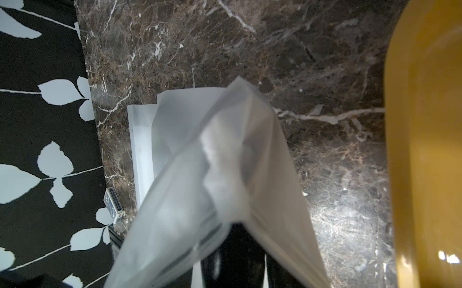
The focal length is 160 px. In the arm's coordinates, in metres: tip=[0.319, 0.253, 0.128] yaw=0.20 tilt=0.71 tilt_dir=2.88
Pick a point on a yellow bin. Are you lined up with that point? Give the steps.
Yellow bin: at (413, 152)
Spot straight below the gripper: (289, 182)
Offset right in the picture ≈ 0.075 m
Offset up in the picture ≈ 0.052 m
Picture right, in the arm's axes = (cos(yaw), sin(yaw)) = (cos(0.20), sin(0.20)) = (0.980, 0.199)
Picture up, in the arm's axes = (-sin(yaw), cos(yaw)) = (-0.199, 0.980)
Move = offset right · picture right + offset up · picture up = 0.075 · (0.980, 0.199) + 0.052 · (-0.199, 0.980) = (0.063, 0.066) m
Goal = tip + move = (0.319, 0.253) + (0.063, 0.066) = (0.382, 0.319) m
Length of the move = √(0.063² + 0.066²) = 0.091 m
Lined up (within 0.02 m)? 0.091 ≥ 0.02, so no
